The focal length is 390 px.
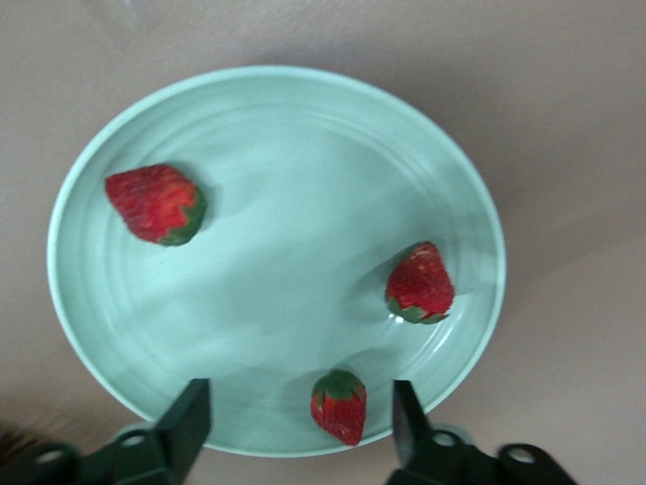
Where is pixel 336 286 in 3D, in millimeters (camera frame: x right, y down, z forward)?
(5, 20, 196)

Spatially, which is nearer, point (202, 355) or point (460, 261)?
point (460, 261)

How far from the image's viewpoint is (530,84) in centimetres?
16.3

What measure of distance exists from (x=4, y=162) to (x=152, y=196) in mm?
76

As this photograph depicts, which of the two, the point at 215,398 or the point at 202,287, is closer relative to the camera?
the point at 202,287

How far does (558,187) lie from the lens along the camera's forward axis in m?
0.184

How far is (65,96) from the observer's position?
15.7 centimetres

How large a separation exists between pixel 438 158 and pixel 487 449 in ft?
0.698

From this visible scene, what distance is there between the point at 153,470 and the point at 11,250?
0.153 m

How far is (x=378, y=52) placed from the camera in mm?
155

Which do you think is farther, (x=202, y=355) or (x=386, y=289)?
(x=202, y=355)

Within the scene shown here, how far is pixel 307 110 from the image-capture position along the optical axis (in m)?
0.155

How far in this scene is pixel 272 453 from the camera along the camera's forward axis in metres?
0.214

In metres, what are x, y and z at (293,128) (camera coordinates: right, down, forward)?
(-0.014, -0.049, 0.161)

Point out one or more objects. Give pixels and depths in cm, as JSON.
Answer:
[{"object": "plate", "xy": [274, 120], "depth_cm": 15.8}]

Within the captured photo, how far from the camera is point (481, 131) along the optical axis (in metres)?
0.171

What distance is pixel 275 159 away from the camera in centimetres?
16.7

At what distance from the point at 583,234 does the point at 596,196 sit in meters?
0.020
